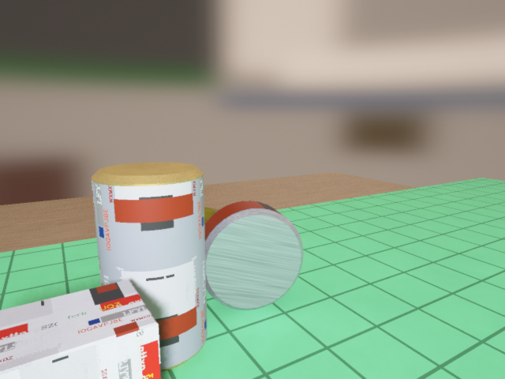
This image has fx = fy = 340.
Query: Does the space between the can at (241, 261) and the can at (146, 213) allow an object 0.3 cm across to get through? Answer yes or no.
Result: Yes.
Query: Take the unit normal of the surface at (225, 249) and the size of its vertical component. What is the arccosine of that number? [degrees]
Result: 90°.
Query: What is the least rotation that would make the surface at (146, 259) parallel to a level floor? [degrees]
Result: 90°.
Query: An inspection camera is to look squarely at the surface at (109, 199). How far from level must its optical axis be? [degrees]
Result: 0°.
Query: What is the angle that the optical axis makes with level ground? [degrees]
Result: 12°.
